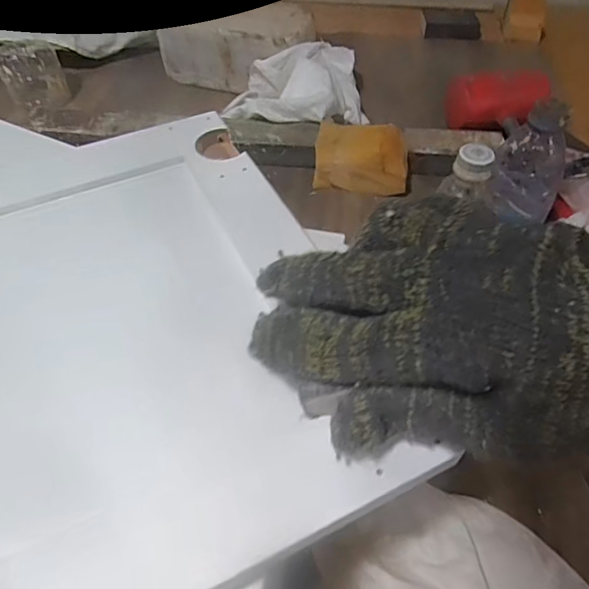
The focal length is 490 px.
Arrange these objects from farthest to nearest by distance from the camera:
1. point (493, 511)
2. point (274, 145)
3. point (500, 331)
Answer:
point (274, 145)
point (493, 511)
point (500, 331)

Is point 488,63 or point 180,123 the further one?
point 488,63

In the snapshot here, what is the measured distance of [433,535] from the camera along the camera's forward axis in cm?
34.7

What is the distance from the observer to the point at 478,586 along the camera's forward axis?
12.53 inches

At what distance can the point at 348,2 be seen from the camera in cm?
104.5

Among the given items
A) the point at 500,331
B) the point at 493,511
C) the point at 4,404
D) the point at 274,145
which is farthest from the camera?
the point at 274,145

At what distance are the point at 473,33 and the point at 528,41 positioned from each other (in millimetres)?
106

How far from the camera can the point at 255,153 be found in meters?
0.67

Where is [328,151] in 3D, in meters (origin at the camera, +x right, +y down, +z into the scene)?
(0.042, -0.177, 0.600)

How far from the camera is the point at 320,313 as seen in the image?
0.607 ft

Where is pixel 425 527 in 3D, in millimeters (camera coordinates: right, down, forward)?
(95, 169, 352)

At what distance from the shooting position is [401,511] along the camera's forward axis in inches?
14.44

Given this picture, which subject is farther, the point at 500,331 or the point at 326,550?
the point at 326,550

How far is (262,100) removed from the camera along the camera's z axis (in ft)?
2.23

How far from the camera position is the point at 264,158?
2.199ft

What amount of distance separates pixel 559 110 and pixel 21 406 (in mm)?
477

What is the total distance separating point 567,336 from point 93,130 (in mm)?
696

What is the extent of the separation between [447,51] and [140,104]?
56.8cm

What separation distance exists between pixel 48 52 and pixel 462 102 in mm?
628

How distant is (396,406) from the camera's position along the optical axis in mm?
170

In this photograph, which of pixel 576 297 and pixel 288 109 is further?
pixel 288 109

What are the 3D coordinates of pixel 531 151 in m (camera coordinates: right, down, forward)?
(0.214, -0.129, 0.438)

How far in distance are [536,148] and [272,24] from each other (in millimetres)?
482
